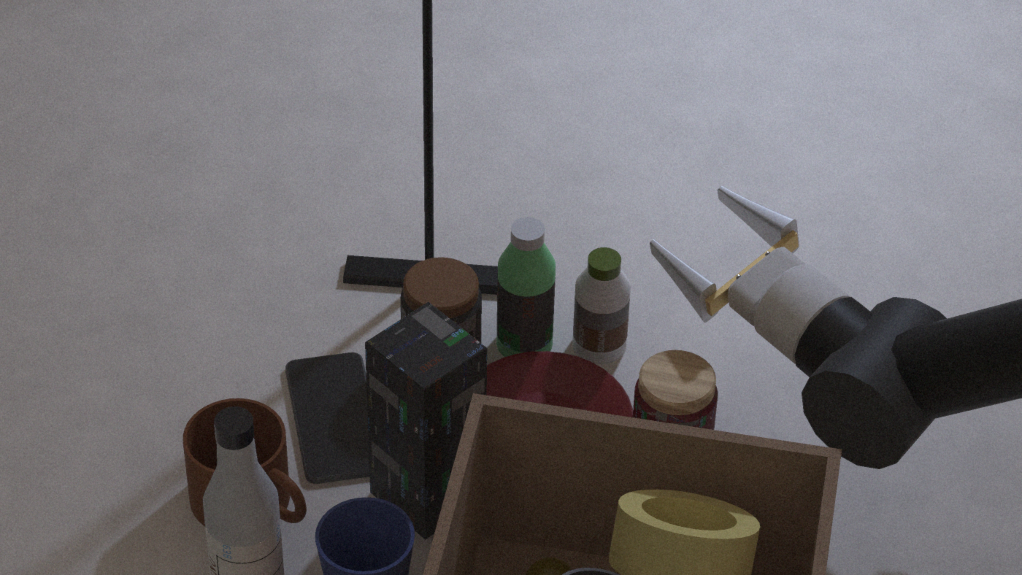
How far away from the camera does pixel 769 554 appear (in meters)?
2.10

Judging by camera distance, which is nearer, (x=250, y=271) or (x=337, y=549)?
(x=337, y=549)

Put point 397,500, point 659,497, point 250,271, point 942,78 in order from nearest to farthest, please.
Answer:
1. point 659,497
2. point 397,500
3. point 250,271
4. point 942,78

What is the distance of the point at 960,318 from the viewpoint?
200.9 centimetres

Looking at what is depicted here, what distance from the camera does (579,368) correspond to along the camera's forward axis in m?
2.28

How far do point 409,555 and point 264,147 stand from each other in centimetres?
62.8

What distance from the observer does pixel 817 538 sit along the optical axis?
6.380 feet

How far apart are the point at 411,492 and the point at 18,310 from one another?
455 millimetres

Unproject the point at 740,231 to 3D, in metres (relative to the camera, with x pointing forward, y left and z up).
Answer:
(2.435, -0.222, 0.054)

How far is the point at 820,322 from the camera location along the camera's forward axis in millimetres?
2080

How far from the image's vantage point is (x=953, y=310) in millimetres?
2363

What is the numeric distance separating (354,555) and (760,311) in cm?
39.5

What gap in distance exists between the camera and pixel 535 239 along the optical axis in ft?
7.26

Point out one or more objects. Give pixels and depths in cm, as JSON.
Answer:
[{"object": "box", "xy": [419, 408], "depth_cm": 204.4}, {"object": "bottle", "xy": [525, 291], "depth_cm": 224.0}]

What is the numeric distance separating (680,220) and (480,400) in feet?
1.55

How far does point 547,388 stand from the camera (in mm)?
2276

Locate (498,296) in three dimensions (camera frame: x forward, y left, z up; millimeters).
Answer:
(2269, 11, -8)

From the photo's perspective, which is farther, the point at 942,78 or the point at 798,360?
the point at 942,78
